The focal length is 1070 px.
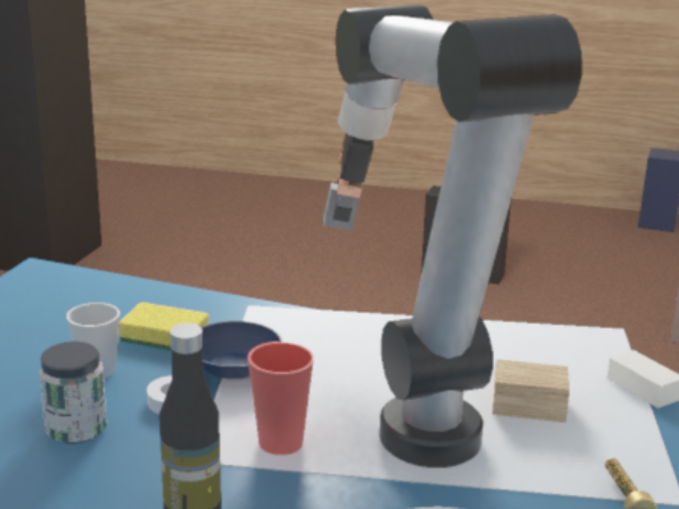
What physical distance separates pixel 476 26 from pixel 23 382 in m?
0.765

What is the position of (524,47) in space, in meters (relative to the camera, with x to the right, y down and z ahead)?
(0.160, -0.180, 0.949)

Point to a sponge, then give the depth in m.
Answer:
[155, 324], 1.458 m

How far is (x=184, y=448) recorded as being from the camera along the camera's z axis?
1030 mm

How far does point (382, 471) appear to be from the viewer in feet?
3.965

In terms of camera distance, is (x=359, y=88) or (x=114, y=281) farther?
(x=114, y=281)

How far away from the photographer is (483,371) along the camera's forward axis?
1.199 m

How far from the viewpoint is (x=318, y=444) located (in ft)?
4.113

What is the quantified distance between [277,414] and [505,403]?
0.964 ft

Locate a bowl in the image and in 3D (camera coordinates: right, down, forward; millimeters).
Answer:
(233,347), at (-144, 126, 1446)

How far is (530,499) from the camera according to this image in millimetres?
1176

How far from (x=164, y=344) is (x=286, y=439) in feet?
1.000

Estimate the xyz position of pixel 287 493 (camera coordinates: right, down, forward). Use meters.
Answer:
(-0.057, 0.260, 1.167)

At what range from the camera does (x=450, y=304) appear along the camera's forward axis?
1130 mm

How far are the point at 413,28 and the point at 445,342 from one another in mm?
340

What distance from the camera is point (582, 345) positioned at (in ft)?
4.924

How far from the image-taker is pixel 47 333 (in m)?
1.487

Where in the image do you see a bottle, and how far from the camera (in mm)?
[190,445], 1029 mm

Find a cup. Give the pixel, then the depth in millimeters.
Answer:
[280,394], 1188 millimeters
